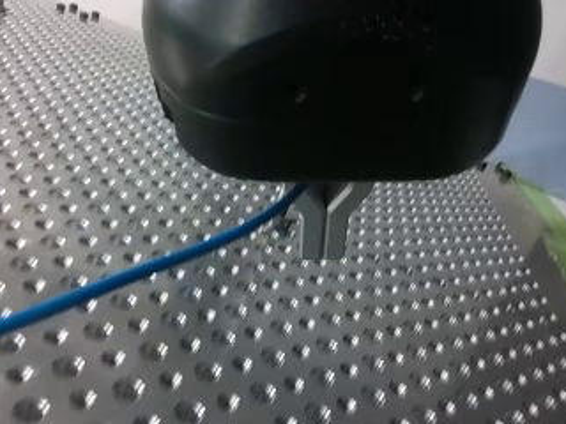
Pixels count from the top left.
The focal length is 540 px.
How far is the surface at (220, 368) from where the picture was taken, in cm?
Somewhere near 18.5 centimeters.

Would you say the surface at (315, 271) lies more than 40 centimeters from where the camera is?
nope

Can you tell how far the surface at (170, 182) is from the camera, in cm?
31.1 centimeters.

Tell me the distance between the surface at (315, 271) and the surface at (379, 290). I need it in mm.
35 millimeters or so.

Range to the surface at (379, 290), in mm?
The camera is 275 millimeters from the surface at (379, 290).

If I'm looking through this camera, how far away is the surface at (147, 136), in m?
Close to 0.362 meters.

